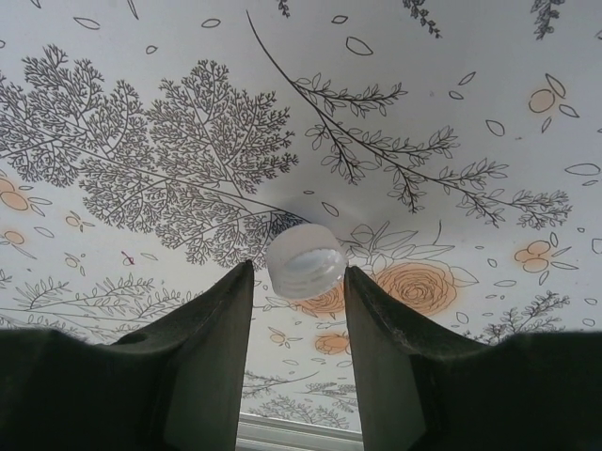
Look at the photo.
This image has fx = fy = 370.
how far away is the spot at pixel (147, 308) from the camera in this shot
Report lengths in millimeters.
195 millimetres
Give me the depth of the spot at pixel (332, 392). Report lengths in millimeters.
231 millimetres
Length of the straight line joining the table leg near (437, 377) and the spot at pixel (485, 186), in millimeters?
no table leg in this image
Locate the small white bottle cap and estimate the distance from the camera (millimeters).
(303, 260), 140 millimetres
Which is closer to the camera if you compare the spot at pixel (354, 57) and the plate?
not in this picture
